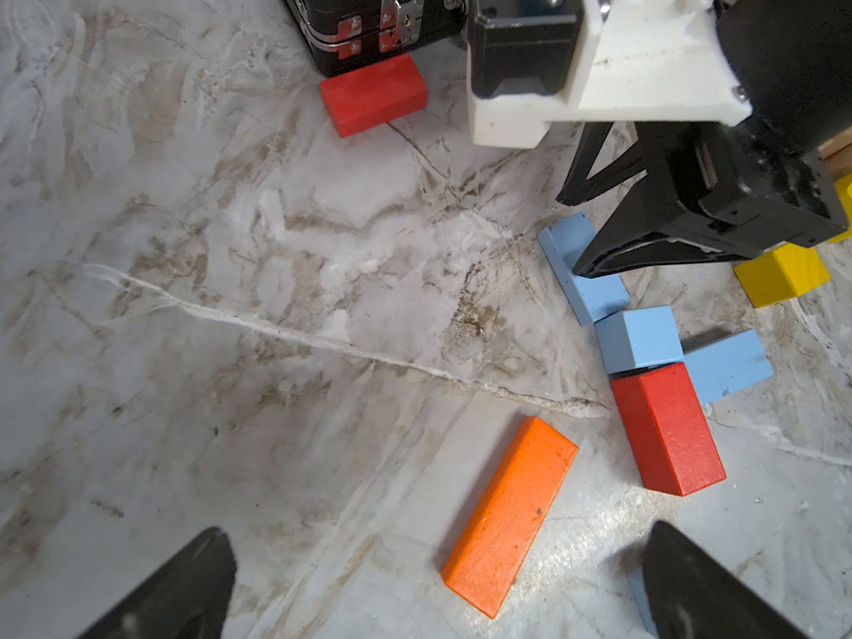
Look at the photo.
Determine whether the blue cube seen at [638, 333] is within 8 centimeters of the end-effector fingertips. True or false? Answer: False.
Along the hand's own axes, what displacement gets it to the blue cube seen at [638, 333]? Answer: Right: 10.8 centimeters / down: 2.3 centimeters / forward: 13.2 centimeters.
